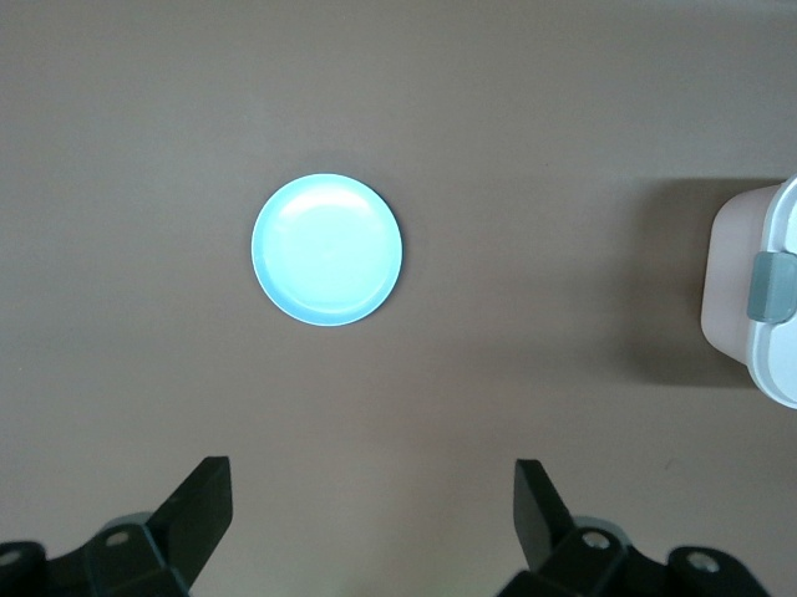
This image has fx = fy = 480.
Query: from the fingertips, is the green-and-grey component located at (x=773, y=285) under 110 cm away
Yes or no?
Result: yes
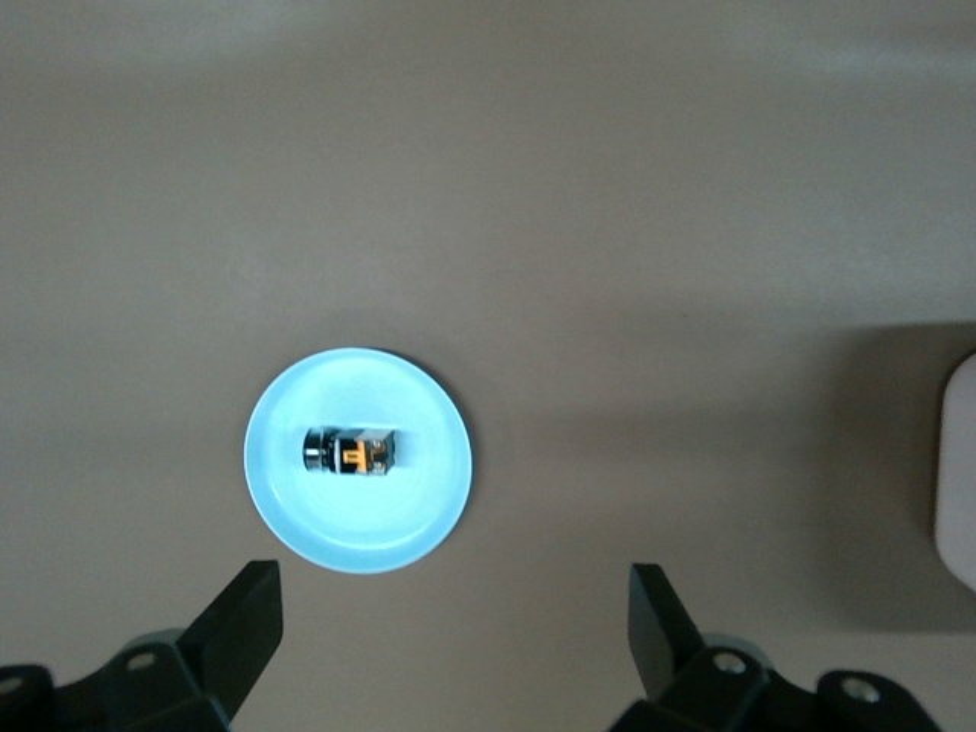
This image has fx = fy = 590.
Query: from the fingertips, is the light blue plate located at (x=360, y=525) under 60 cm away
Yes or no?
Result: yes
